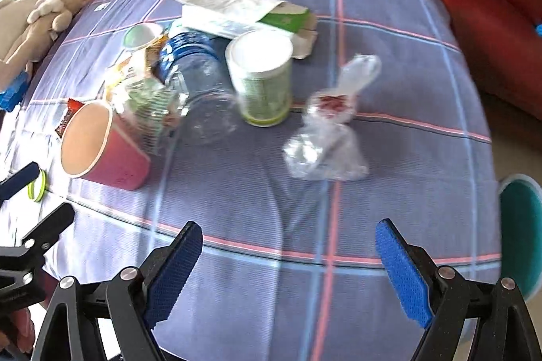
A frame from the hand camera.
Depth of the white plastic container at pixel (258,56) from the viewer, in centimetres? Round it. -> 17 centimetres
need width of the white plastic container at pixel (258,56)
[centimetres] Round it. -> 5 centimetres
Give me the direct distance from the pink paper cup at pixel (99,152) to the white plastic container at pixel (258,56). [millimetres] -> 148 millimetres
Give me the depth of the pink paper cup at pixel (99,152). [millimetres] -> 150 millimetres
